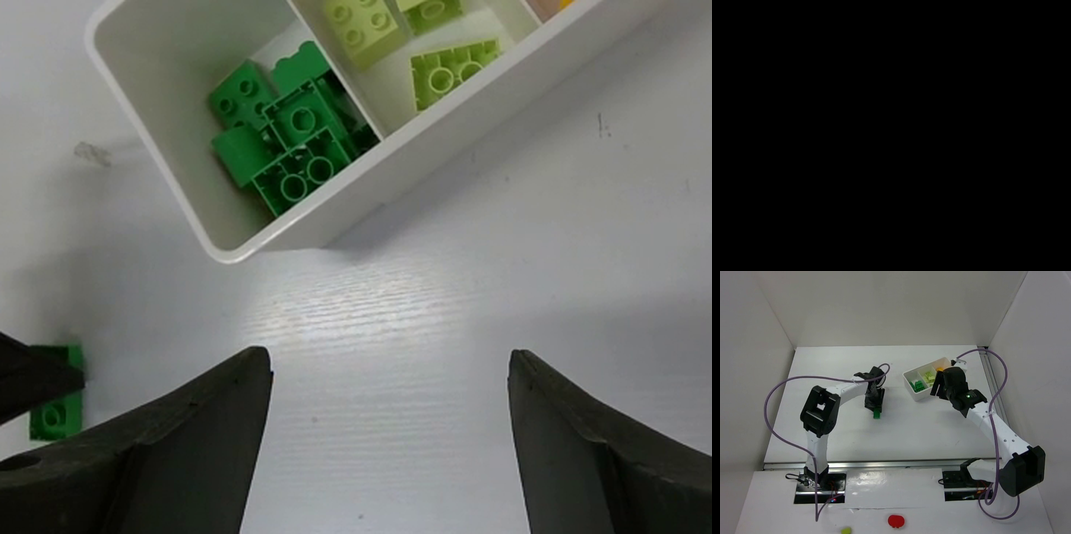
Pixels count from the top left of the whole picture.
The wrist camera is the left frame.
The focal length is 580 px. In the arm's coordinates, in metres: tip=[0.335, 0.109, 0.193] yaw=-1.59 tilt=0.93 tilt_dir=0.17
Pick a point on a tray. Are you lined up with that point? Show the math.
Tray: pixel (513, 81)
Spot straight below the gripper: (478, 334)
Offset right in the image ≈ 0.025 m
Offset up in the image ≈ 0.113 m
Image right, in the arm's axes = (cos(yaw), sin(yaw)) = (cos(-1.59), sin(-1.59)) = (-0.019, -1.000)
Image up, in the arm's axes = (-sin(yaw), cos(yaw)) = (1.000, -0.019)
Move = offset right * image right + offset up * image up = 0.025 * (-0.019, -1.000) + 0.113 * (1.000, -0.019) = (0.113, -0.027) m
Target = tip + move = (0.335, 0.109) + (0.113, -0.027) = (0.448, 0.082) m
Length of the move = sqrt(0.113^2 + (-0.027)^2) = 0.116 m
Lined up (within 0.02 m)? 0.116 >= 0.02, so no
